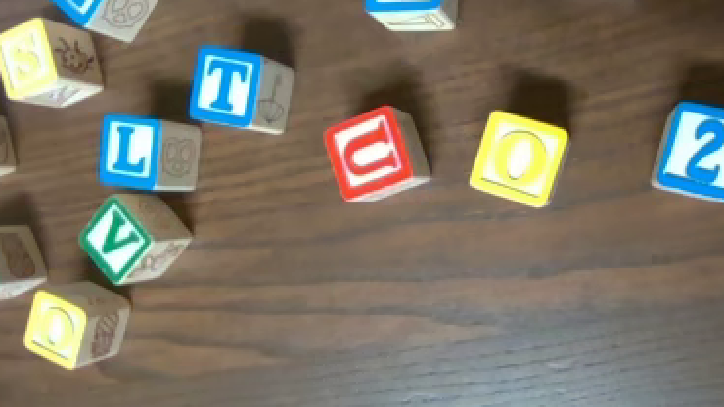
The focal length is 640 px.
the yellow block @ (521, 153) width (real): 2.9cm
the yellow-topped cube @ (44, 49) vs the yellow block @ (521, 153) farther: the yellow-topped cube
